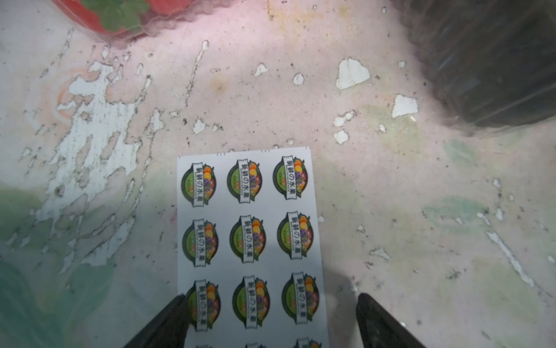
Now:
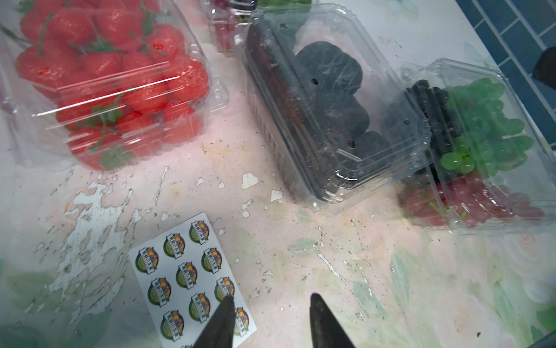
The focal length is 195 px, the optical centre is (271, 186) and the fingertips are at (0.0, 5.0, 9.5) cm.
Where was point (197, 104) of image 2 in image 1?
out of view
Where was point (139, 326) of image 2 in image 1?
[153, 297]
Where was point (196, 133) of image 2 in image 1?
out of view
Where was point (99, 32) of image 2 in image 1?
out of view
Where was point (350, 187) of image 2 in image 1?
out of view
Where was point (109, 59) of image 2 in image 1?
out of view
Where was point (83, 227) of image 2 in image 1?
[80, 131]
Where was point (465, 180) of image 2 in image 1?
out of view
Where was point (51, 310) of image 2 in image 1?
[38, 249]
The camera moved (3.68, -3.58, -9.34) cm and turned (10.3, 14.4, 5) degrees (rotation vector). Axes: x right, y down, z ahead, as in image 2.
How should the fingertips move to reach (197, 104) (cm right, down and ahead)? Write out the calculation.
Match in image 1: out of view, so can't triangulate
Depth ≈ 16.9 cm
Right of the camera ≈ -6.5 cm
Down from the camera ≈ -6.6 cm
Offset = (right, down, depth) - fingertips = (-6.5, -6.6, 16.9) - (0.0, 5.0, 9.5) = (-6.5, -11.6, 7.4) cm
Between the fingers? no
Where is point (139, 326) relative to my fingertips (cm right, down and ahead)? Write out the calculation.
Match in image 1: (153, 297)
Lens distortion: small
With the camera's turn undone = (153, 297) rotated by (-10.3, -14.4, -5) degrees = (60, 403)
Disparity in x = 60 - 139 = -79 px
Pixels from centre = 60 - 271 = -211 px
Depth = (focal length * move right - pixels from centre * move ahead) / disparity = (195 * 3.68 - (-211) * (-9.34)) / (-79) = (717.6 - 1970.74) / (-79) = -1253.14 / (-79) = 15.9 cm
Right of the camera ≈ -10.9 cm
Down from the camera ≈ 10.7 cm
Offset = (right, down, depth) - fingertips = (-10.9, 10.7, 15.9) - (0.0, 5.0, 9.5) = (-10.9, 5.7, 6.4) cm
Between the fingers? no
